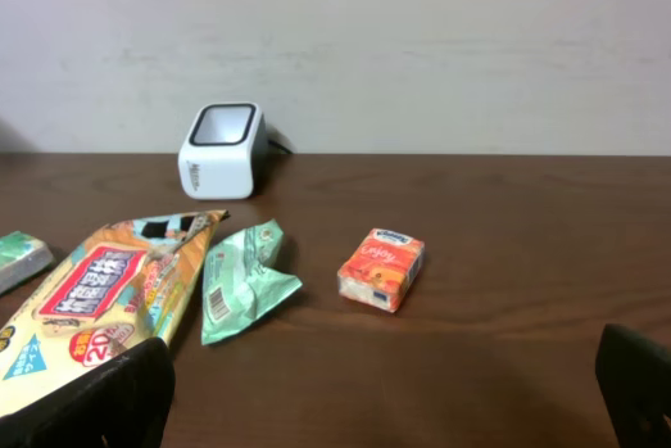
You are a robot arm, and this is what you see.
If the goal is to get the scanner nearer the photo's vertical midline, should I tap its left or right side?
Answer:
left
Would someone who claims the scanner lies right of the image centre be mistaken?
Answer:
yes
